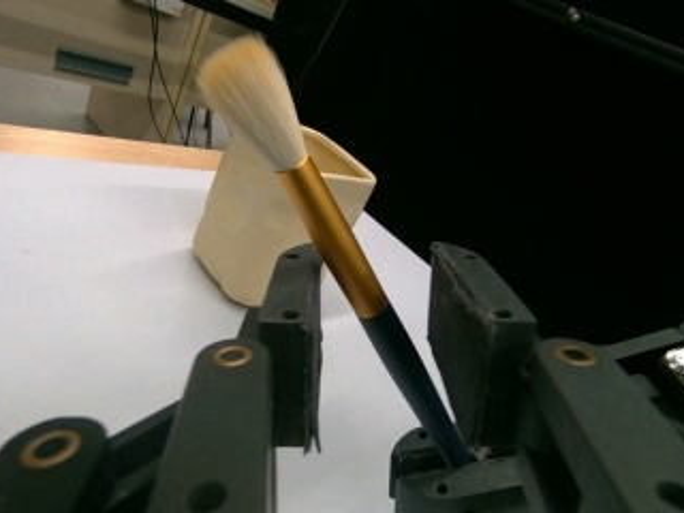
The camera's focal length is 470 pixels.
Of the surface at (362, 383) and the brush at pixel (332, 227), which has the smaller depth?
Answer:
brush at pixel (332, 227)
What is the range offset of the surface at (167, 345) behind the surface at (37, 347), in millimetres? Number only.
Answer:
39
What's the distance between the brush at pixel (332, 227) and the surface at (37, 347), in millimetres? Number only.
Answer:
201
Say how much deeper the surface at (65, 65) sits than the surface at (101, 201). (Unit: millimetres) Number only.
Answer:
916
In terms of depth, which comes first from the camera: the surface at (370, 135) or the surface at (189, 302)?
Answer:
surface at (189, 302)
